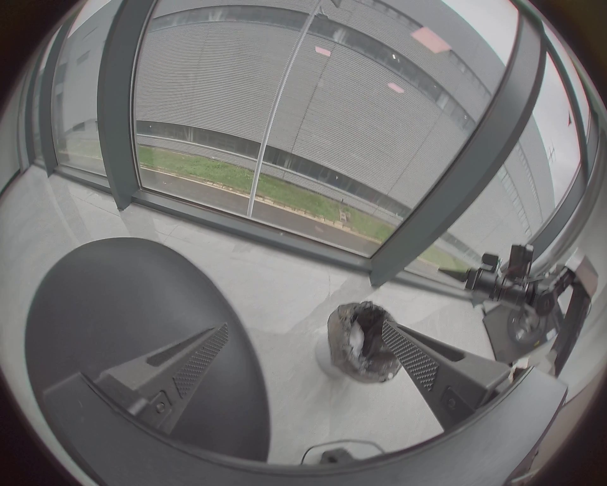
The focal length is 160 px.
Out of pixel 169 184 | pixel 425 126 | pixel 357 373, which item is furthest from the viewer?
pixel 169 184

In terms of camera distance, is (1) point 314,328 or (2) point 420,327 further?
(2) point 420,327

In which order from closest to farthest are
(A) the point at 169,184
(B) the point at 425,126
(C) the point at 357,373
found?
(C) the point at 357,373 → (B) the point at 425,126 → (A) the point at 169,184

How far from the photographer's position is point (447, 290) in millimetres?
1073

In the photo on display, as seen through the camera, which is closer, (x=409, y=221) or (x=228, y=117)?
(x=228, y=117)

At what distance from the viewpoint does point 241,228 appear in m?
0.752

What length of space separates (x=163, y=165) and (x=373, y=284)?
1.251m

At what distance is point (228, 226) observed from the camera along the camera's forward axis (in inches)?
28.88

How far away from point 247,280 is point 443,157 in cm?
96.0

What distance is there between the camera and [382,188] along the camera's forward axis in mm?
640

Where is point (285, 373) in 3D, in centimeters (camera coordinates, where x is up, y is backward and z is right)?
(-43.5, -46.7, -6.2)

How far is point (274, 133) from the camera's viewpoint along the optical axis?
0.516 meters

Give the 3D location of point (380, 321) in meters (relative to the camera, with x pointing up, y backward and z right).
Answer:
(-0.251, -0.479, 0.251)

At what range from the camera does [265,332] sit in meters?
0.538

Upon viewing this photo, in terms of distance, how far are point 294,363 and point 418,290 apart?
988mm

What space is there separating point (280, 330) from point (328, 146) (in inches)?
27.46

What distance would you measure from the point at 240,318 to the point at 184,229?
19.62 inches

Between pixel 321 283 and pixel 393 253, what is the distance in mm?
391

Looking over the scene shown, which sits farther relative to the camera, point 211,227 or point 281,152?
point 211,227

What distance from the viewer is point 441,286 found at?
3.531 feet

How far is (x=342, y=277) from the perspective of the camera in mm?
840

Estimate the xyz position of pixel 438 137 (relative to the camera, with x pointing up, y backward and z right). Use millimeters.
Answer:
(410, -443, 514)

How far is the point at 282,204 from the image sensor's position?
736 mm
